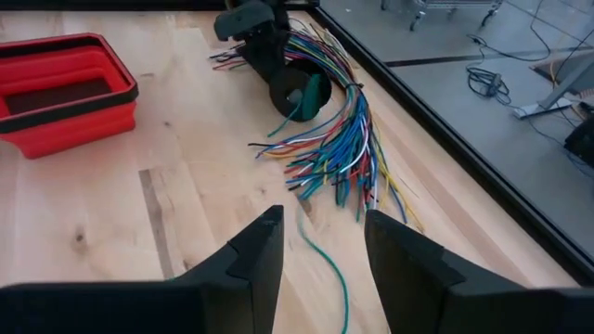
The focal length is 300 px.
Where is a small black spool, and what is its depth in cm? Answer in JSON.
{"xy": [290, 80], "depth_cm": 34.9}
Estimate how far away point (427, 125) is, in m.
0.41
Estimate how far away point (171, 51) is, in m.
0.42
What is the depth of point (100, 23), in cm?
42.6
